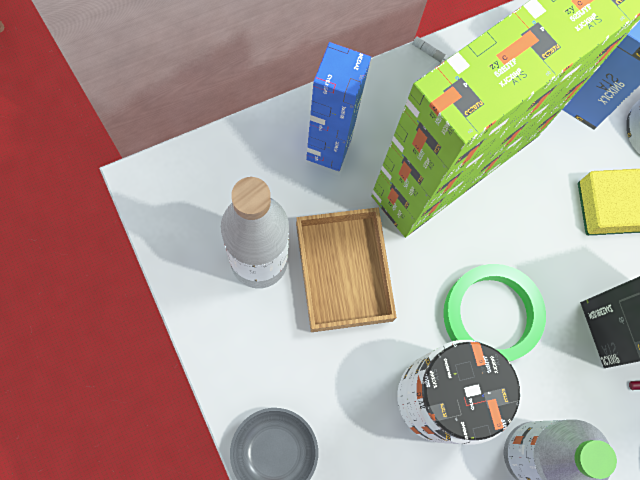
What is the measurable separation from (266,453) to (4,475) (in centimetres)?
111.1

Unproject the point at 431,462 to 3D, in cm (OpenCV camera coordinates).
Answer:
(11.2, 22.3, 77.7)

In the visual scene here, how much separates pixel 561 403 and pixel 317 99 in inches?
15.74

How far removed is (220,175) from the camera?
33.02 inches

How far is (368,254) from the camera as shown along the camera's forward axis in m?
0.82

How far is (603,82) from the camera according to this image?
79.0 cm

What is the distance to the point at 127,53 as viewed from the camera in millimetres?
1293

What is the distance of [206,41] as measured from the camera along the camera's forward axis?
4.493ft

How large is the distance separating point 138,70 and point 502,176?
2.488 ft

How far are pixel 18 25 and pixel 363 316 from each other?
4.829ft

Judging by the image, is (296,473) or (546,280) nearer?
(296,473)

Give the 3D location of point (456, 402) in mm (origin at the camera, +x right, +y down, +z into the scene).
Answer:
(115, 137, 655)

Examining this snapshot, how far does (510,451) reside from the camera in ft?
2.49

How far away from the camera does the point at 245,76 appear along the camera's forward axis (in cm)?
156.5

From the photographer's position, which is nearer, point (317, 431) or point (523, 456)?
point (523, 456)

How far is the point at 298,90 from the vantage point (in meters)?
0.87

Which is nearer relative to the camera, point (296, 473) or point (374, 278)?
point (296, 473)
